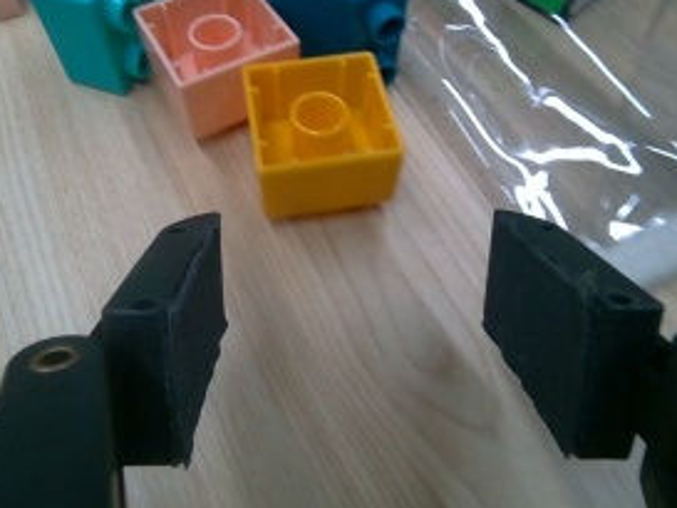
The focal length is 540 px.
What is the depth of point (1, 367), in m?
0.113
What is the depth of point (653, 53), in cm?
16.5
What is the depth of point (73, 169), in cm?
14.0
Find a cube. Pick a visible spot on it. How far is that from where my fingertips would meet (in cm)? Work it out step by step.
Where the fingertips would meet: at (354, 244), depth: about 11.2 cm
Cube: at (326, 132), depth: about 10.9 cm
Forward = object depth - fingertip depth = 10.9 - 11.2 = -0.3 cm
Right of the fingertips: about -0.6 cm
Down from the fingertips: about -2.3 cm
Straight-line distance = sqrt(forward^2 + right^2 + down^2) = sqrt((-0.3)^2 + (-0.6)^2 + (-2.3)^2) = 2.4 cm
